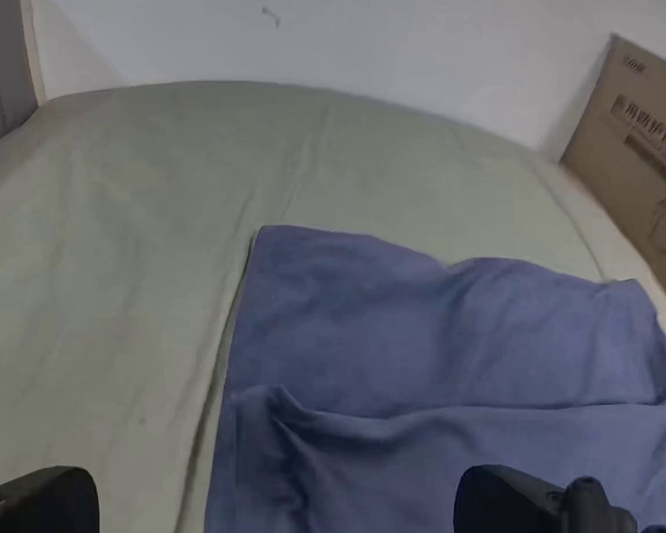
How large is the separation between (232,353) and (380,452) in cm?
11.1

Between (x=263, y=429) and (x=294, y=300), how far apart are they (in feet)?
0.32

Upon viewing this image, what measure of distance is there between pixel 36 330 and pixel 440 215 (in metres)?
0.42

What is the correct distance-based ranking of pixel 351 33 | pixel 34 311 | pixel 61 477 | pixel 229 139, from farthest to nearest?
pixel 351 33
pixel 229 139
pixel 34 311
pixel 61 477

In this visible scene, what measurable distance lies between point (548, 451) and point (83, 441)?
0.31 metres

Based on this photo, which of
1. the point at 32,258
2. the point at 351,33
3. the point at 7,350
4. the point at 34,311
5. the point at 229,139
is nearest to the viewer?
the point at 7,350

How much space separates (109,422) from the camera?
5.61 inches

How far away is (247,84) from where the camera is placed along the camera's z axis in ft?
2.16

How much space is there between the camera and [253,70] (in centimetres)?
67.4

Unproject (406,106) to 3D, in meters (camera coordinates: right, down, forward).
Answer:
(0.191, -0.396, 0.755)

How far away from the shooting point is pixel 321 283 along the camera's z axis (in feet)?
0.83

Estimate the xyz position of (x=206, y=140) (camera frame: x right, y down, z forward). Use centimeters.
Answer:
(-16.6, -17.8, 41.1)

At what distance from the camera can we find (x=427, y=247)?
32.7 cm

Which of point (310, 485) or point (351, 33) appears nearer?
point (310, 485)

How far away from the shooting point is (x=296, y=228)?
297mm

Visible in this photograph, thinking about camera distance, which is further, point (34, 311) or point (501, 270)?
point (501, 270)

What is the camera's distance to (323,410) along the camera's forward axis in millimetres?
182

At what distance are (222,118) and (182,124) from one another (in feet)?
0.21

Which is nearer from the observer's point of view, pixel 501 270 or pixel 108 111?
pixel 501 270

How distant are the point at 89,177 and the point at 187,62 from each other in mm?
491

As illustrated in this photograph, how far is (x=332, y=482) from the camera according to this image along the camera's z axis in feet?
0.50

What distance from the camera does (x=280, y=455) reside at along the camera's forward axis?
0.517 ft

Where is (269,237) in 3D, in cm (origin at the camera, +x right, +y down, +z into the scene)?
(-5.4, -2.5, 27.9)
